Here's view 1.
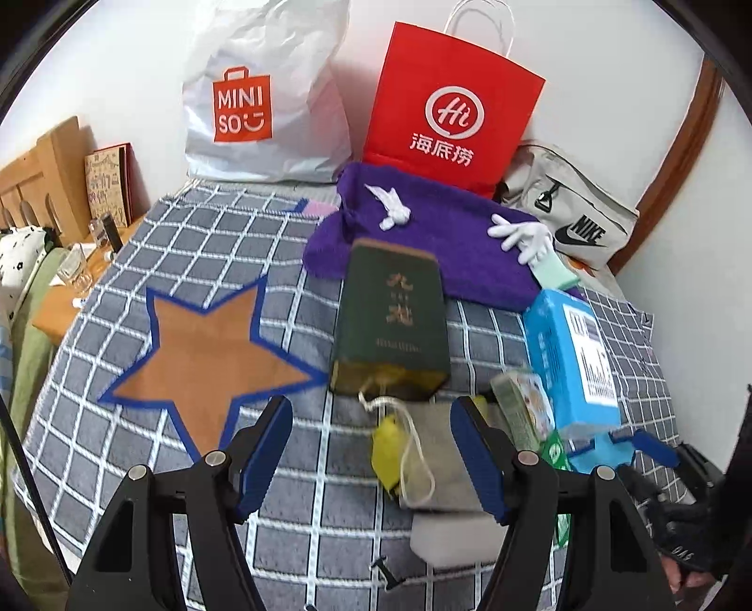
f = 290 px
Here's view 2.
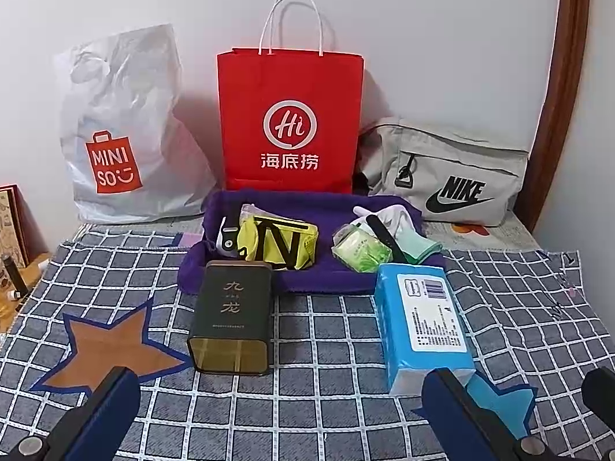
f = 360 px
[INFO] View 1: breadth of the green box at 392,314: 7.8 cm.
